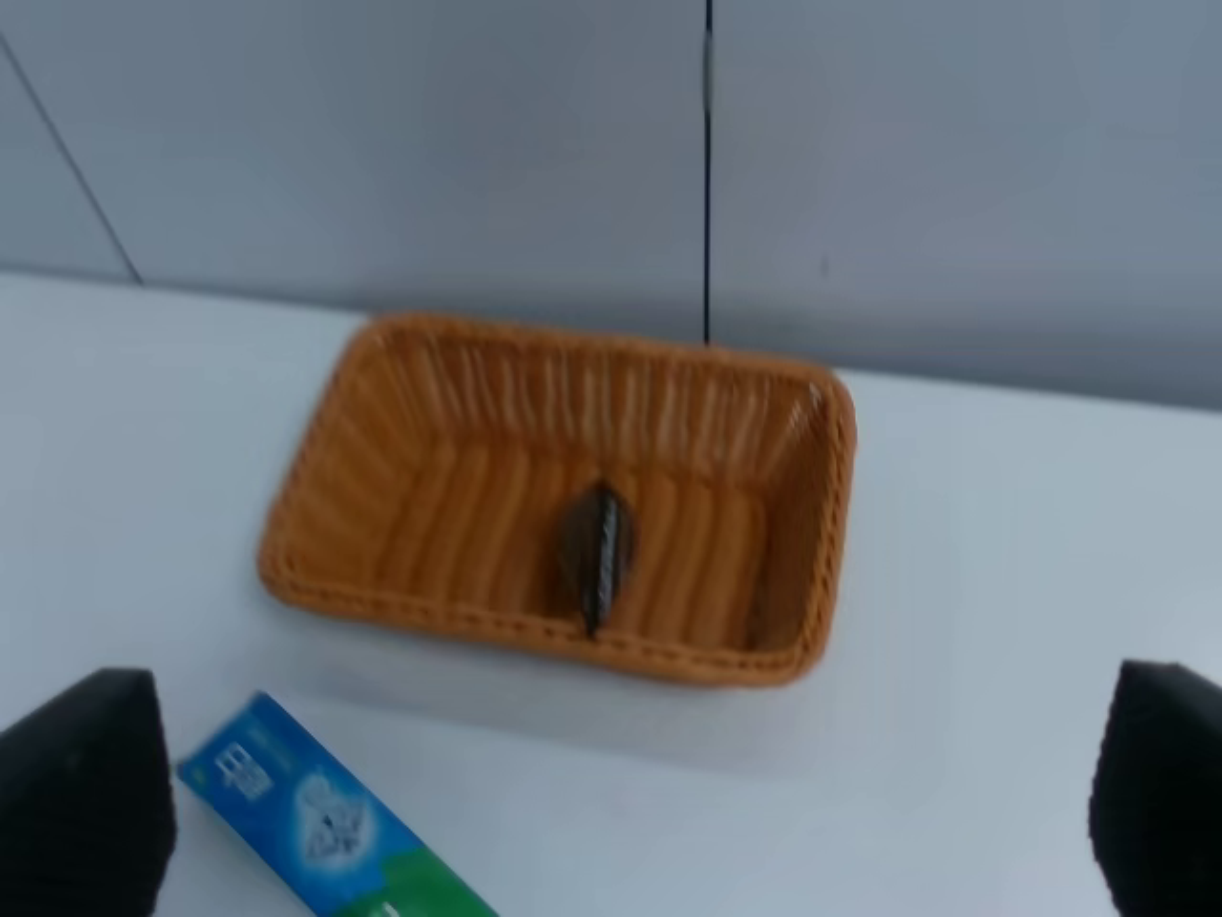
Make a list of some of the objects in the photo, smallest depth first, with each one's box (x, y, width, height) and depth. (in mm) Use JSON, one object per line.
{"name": "blue green toothpaste box", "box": [178, 693, 317, 224], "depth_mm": 562}
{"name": "dark brown oval object", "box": [559, 481, 77, 155], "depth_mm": 567}
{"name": "brown wicker basket", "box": [260, 317, 595, 369], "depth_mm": 705}

